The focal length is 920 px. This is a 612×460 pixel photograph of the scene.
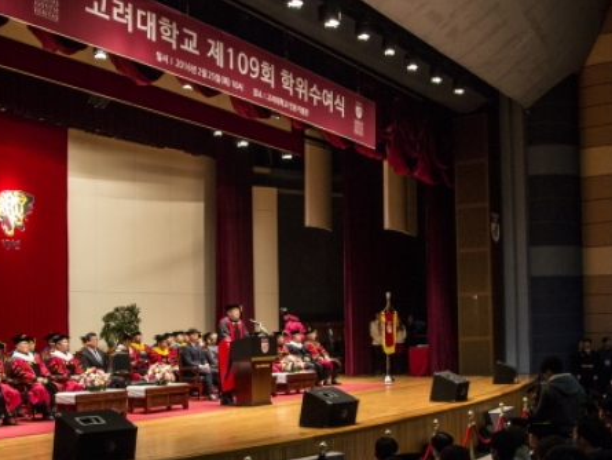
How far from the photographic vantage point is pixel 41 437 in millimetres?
7728

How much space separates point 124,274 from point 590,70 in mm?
7801

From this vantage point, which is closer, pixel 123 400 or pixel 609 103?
pixel 123 400

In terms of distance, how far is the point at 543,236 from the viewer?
14.2 metres

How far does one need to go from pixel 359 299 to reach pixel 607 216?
413cm

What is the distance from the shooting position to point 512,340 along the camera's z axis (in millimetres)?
14134

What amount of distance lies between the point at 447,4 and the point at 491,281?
545cm

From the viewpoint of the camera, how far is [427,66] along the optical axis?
1197cm

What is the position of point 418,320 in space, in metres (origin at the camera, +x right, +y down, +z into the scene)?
(2.14, 1.71, 17.33)

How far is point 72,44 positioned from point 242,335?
440 centimetres

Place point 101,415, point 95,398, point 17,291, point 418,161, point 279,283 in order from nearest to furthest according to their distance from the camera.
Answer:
1. point 101,415
2. point 95,398
3. point 17,291
4. point 418,161
5. point 279,283

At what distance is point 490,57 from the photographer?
1155 cm

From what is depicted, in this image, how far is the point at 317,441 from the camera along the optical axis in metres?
6.87

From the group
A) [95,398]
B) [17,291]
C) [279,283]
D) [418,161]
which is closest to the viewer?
[95,398]

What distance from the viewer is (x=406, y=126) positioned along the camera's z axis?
42.0 feet

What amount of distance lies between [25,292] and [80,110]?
2.33 metres

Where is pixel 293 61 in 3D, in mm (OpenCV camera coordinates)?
(-139, -1930, 10665)

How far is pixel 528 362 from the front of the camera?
14.0m

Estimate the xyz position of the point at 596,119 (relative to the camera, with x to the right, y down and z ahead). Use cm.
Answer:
(454, -173, 1430)

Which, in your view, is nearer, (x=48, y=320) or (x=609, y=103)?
(x=48, y=320)

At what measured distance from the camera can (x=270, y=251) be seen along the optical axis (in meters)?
15.4

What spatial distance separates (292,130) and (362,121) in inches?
137

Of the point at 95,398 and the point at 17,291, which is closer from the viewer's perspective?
the point at 95,398
